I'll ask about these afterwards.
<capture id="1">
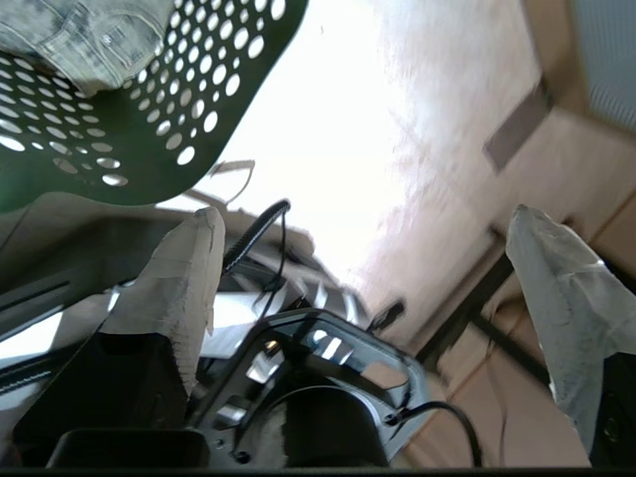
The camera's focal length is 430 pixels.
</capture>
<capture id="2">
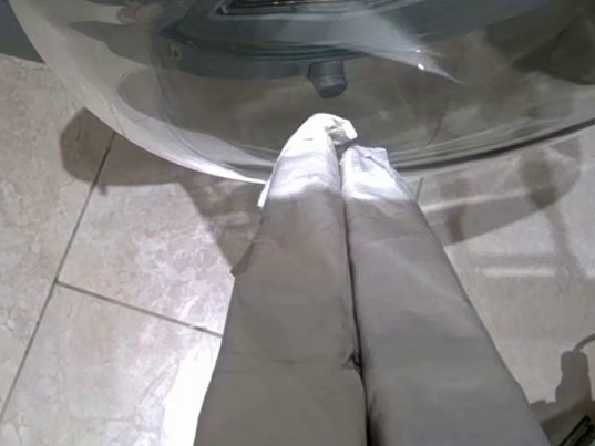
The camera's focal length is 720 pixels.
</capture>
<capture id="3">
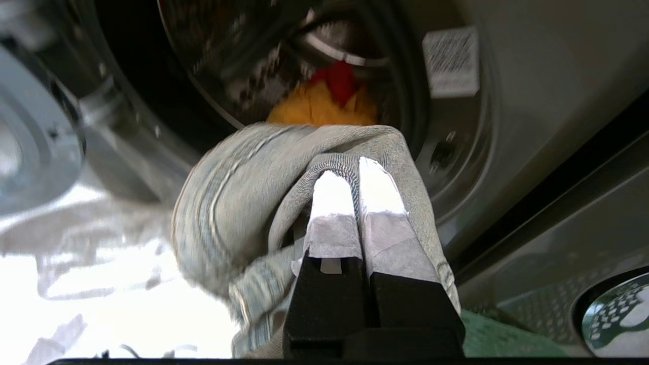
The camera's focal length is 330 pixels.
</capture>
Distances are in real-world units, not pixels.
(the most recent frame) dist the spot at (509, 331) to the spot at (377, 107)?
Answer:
About 50.1 cm, straight-line.
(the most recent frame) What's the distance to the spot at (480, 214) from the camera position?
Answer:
Roughly 40.8 cm from the viewpoint.
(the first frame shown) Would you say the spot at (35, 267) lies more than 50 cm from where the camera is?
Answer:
yep
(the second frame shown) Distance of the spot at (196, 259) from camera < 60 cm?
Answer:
nope
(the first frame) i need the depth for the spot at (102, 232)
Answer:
Roughly 64.2 cm from the viewpoint.
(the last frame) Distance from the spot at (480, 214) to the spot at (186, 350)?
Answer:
I get 71.9 cm.
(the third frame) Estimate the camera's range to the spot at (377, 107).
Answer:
Maybe 73.6 cm.
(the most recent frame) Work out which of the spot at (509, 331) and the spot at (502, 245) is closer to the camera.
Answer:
The spot at (502, 245).
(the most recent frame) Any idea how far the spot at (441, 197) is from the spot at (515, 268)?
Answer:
About 14.4 cm apart.
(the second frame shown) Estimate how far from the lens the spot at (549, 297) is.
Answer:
I'd estimate 75.9 cm.
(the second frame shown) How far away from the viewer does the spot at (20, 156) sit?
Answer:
Close to 77.8 cm.
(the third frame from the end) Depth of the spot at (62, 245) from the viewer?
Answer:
Estimated at 63.5 cm.
